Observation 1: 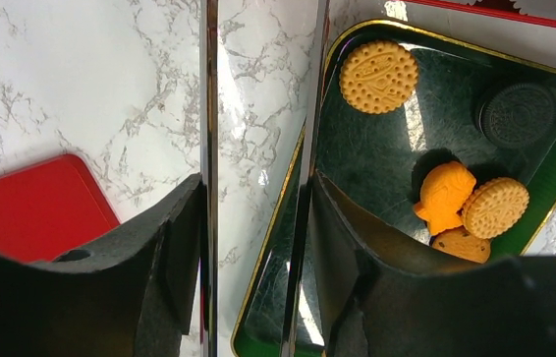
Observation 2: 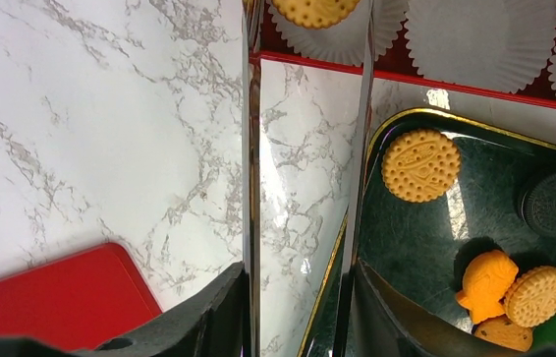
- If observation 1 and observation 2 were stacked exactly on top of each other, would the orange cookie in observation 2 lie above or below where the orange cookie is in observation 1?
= below
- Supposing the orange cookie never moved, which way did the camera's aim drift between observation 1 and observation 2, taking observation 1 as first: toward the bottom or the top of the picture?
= the top
